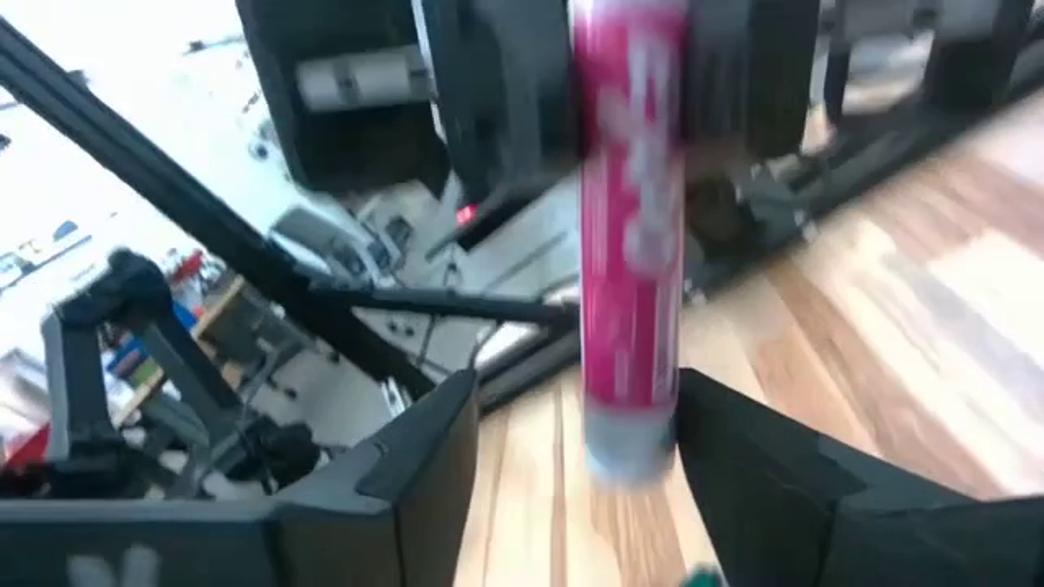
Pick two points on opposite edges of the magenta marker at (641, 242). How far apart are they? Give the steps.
Physical span ≈ 1.5 cm
Opposite edges: (583, 242), (682, 242)
Span in the image = 682 − 583 = 99 px
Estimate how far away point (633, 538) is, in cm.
36.5
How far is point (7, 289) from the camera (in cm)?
321.8
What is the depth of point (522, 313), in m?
0.517
